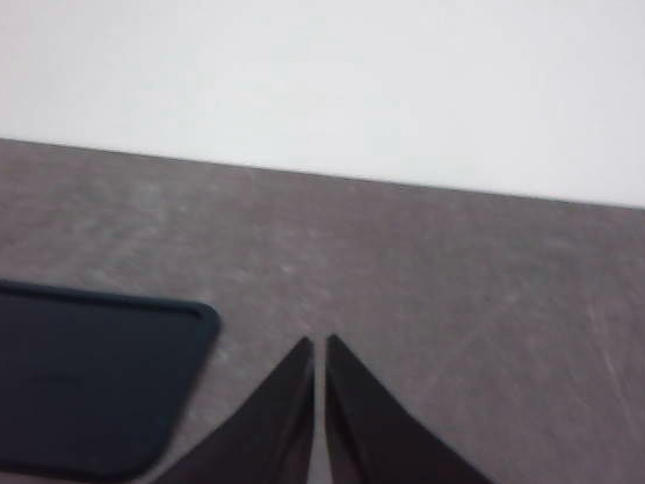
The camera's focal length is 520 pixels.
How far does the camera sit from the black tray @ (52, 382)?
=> 0.333 meters.
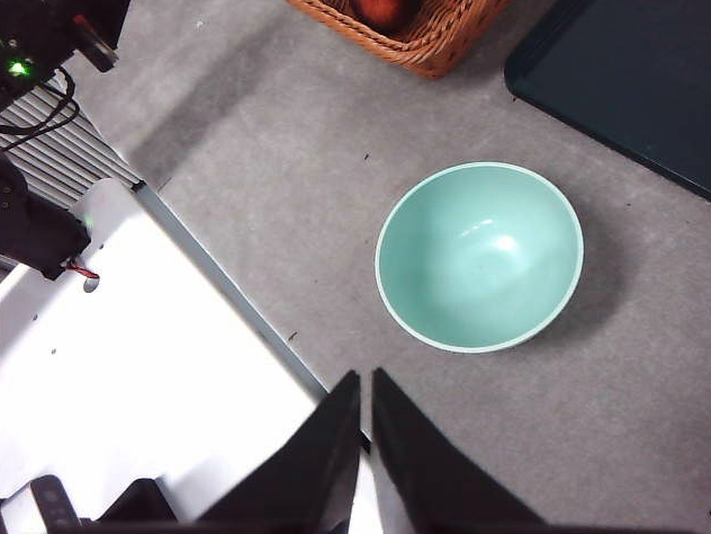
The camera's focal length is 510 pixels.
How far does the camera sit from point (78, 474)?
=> 0.411 meters.
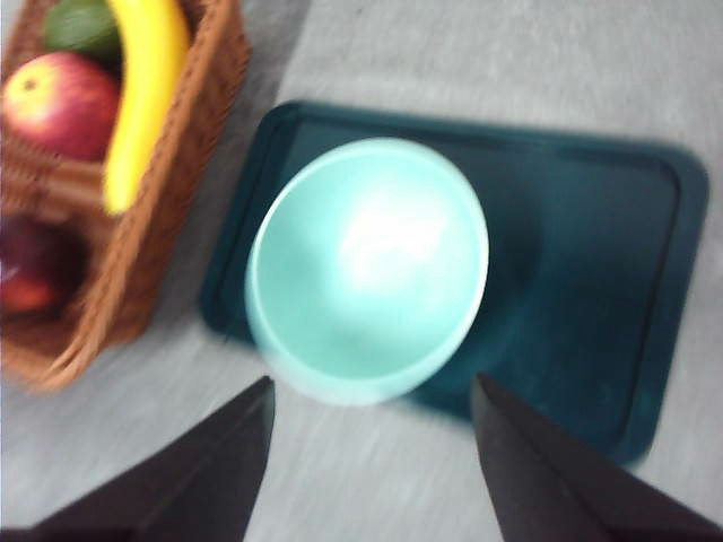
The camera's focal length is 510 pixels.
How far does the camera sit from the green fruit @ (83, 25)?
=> 0.344 meters.
